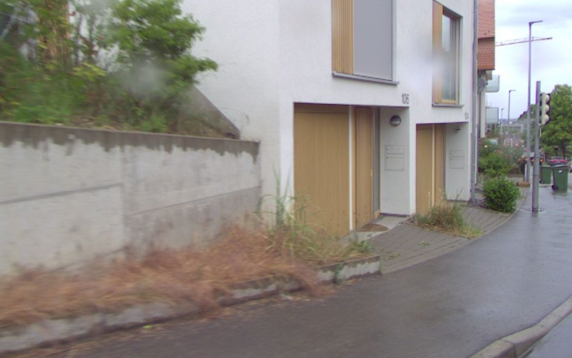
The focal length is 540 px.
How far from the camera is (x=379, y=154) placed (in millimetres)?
11984

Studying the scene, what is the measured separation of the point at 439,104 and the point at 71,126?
10268 millimetres

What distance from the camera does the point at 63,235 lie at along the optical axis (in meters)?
4.26

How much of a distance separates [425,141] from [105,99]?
8897mm

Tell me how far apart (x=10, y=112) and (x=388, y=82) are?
744cm

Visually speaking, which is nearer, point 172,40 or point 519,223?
point 172,40

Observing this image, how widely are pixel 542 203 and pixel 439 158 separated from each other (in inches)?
215

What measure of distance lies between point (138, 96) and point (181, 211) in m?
1.48

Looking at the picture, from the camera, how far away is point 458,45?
1531 cm

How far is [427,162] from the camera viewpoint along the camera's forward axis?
44.9 feet

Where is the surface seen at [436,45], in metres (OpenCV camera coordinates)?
(3.47, -3.00, 13.03)

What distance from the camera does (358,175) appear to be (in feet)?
34.0

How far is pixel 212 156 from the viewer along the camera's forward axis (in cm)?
615

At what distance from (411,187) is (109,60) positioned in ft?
24.3

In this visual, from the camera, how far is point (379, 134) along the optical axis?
11936 millimetres

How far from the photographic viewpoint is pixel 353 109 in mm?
10080

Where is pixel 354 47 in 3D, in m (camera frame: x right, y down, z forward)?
(1.13, -2.12, 9.19)

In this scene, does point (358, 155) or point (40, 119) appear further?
point (358, 155)

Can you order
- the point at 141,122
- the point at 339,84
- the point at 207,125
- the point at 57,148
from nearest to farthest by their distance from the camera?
the point at 57,148 < the point at 141,122 < the point at 207,125 < the point at 339,84

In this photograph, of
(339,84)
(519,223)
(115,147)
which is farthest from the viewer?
(519,223)

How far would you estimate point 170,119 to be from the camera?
6218 millimetres

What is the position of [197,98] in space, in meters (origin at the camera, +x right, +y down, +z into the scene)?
(-1.27, -1.10, 7.54)

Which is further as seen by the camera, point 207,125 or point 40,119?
point 207,125
